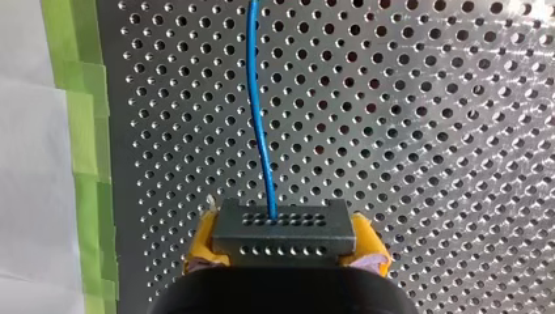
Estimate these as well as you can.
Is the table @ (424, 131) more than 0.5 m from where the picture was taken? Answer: No.
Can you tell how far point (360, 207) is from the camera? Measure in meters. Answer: 0.363 m.
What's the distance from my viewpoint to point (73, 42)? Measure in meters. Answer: 0.343 m.
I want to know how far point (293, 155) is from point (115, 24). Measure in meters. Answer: 0.187 m.
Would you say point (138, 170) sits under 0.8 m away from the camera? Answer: Yes.
